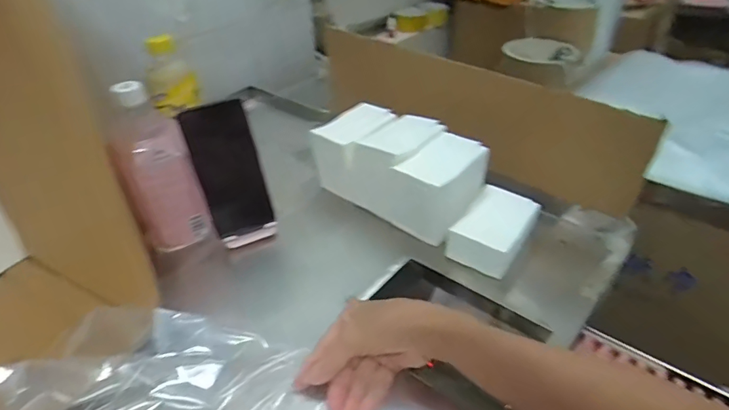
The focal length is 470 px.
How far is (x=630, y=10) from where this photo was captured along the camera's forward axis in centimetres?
113.4

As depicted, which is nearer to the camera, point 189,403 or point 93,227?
point 189,403

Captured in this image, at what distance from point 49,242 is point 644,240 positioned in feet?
2.45

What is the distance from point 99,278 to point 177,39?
0.43 meters

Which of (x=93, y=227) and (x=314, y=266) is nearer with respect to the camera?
(x=93, y=227)

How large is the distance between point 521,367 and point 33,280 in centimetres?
53.4

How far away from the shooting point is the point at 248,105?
866mm

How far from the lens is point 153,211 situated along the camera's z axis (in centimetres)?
54.7

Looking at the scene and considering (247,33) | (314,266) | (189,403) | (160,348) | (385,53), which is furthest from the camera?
(247,33)

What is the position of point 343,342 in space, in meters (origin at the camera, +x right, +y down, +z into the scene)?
(-0.019, 0.121, 0.409)

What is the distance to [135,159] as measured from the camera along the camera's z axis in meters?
0.52

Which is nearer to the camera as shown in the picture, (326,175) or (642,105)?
(326,175)

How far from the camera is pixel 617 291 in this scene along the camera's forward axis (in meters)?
0.74

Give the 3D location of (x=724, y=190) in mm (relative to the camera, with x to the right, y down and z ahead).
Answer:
(411, -17, 535)

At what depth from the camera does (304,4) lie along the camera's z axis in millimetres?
893

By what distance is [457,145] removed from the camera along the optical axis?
568 mm

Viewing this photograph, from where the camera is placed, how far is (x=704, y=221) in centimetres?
55.0

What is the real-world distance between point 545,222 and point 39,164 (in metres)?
0.59

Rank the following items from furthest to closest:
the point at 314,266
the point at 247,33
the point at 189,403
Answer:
the point at 247,33
the point at 314,266
the point at 189,403

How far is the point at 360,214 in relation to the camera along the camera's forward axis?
0.62 metres

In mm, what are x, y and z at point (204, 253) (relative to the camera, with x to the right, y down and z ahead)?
(-207, 63, 608)

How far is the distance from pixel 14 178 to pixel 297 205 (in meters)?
0.32

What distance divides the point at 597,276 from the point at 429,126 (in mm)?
263
